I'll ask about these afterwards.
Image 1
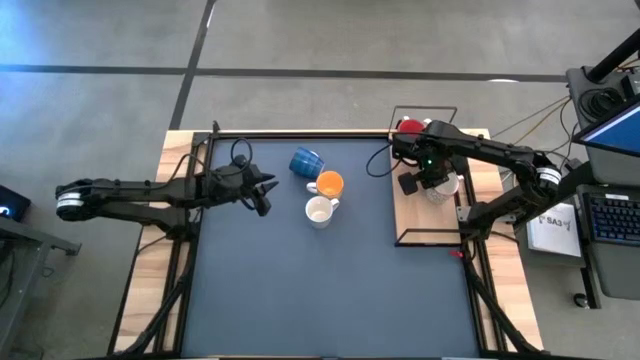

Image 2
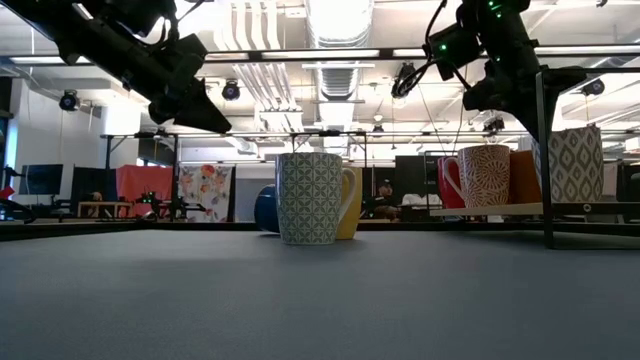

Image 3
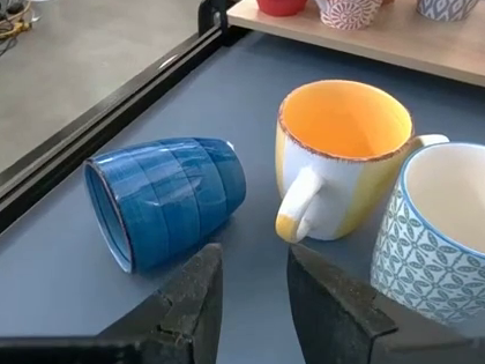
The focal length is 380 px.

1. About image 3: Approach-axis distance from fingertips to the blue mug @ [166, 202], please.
125 millimeters
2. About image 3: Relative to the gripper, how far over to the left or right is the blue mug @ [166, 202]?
left: 45 millimeters
